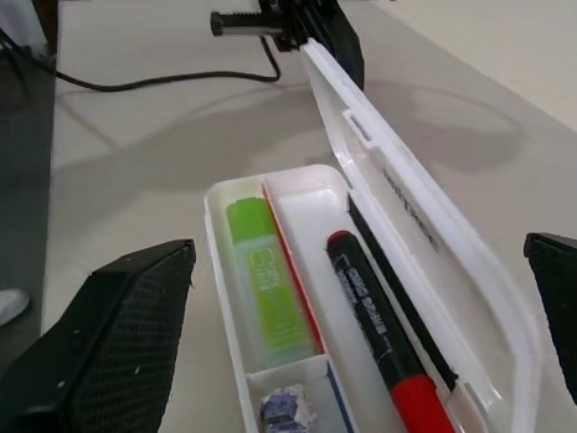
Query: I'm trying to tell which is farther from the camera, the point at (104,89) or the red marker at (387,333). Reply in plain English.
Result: The point at (104,89) is further.
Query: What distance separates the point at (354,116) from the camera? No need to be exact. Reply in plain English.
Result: Close to 9 in.
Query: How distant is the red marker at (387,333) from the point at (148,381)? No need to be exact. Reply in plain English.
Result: 6 in or so.
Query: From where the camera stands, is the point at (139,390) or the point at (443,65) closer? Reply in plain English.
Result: The point at (139,390).
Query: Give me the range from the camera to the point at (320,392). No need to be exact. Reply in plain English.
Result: 8 in.
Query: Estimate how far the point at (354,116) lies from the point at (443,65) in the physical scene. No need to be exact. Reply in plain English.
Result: I get 11 in.
